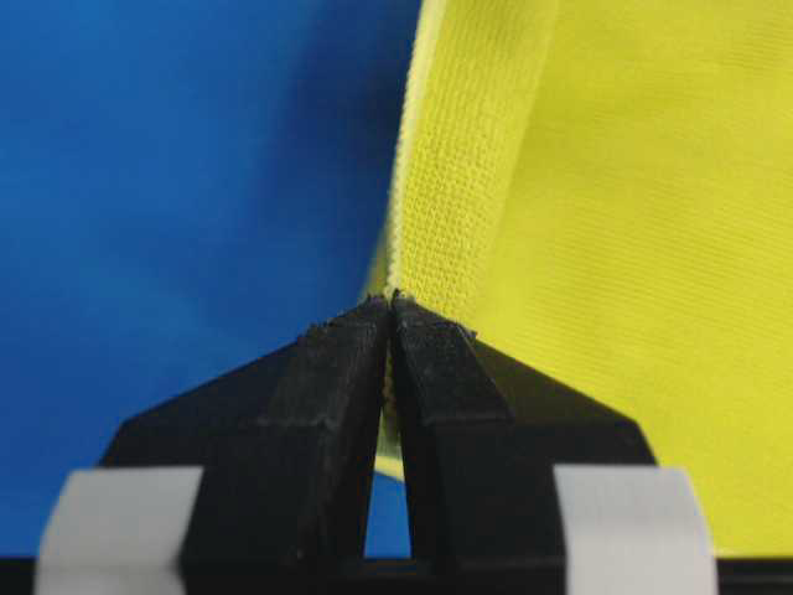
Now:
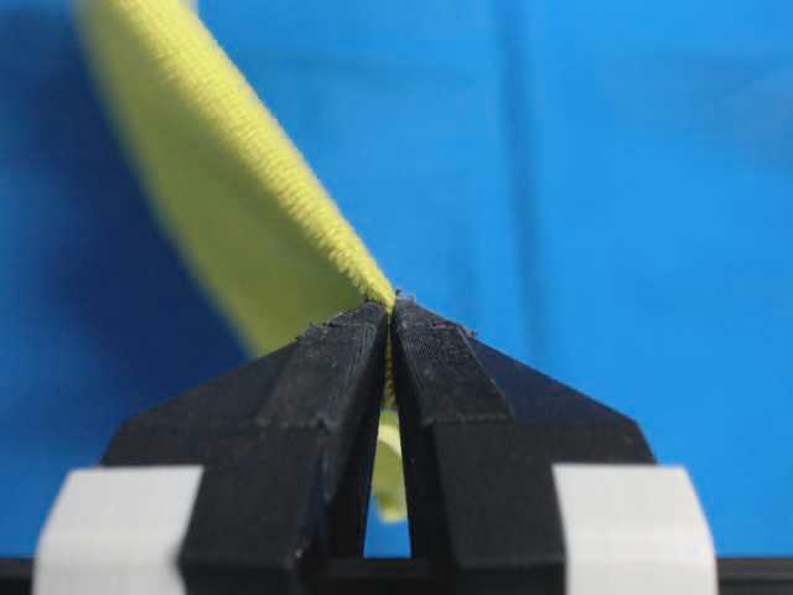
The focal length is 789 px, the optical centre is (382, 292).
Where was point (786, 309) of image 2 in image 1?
out of view
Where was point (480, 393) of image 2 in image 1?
on the gripper
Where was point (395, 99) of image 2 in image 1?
out of view
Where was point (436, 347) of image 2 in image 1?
on the gripper
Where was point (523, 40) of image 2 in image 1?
out of view
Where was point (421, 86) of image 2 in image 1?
out of view
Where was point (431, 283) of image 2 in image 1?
out of view
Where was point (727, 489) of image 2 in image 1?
out of view
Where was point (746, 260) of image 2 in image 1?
out of view
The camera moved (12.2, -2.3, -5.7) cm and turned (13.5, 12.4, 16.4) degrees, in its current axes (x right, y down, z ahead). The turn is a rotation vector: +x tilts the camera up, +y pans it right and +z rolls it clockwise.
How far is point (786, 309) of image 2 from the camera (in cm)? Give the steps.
In image 1: out of view, so can't triangulate
Estimated depth ≈ 34.1 cm
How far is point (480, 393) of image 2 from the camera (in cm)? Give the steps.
In image 1: it moves with the camera, so can't triangulate
Estimated depth ≈ 9.0 cm
